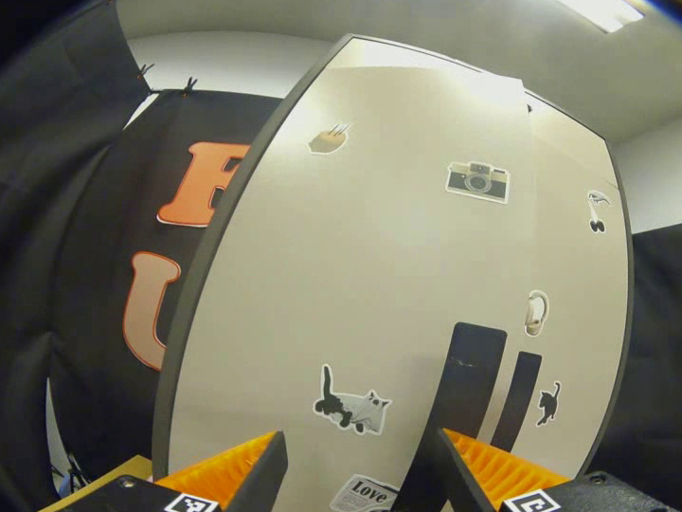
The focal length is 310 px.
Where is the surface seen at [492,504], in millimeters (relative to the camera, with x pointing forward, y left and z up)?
(55, -47, -89)

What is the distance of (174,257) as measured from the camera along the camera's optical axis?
25.62 inches

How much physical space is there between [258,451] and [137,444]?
751mm

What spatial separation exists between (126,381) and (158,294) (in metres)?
0.265

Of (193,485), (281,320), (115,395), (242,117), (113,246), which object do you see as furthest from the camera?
(242,117)

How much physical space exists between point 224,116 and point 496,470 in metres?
1.043

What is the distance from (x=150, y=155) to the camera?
72.3 cm

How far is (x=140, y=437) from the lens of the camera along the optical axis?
19.67 inches

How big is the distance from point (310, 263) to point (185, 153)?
0.780 m

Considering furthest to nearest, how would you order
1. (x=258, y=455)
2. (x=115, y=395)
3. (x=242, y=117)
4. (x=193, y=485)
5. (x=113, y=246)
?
(x=242, y=117) → (x=113, y=246) → (x=115, y=395) → (x=258, y=455) → (x=193, y=485)

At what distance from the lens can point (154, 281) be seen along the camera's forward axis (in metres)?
0.623

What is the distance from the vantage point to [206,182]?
2.380 ft

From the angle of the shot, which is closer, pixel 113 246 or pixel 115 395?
pixel 115 395

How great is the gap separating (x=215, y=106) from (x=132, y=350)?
2.786ft

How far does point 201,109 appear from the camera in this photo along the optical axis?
0.818 metres

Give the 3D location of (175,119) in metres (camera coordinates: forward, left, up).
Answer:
(0.787, 0.538, 0.516)

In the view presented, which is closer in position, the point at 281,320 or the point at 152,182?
the point at 281,320

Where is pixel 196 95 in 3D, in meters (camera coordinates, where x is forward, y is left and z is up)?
(0.848, 0.518, 0.664)

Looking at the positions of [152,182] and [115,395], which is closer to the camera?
[115,395]

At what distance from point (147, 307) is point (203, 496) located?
2.221 feet

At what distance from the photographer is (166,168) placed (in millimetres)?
721

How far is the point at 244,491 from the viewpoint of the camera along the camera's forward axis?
7.2 cm

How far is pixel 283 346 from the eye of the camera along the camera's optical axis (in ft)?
0.586
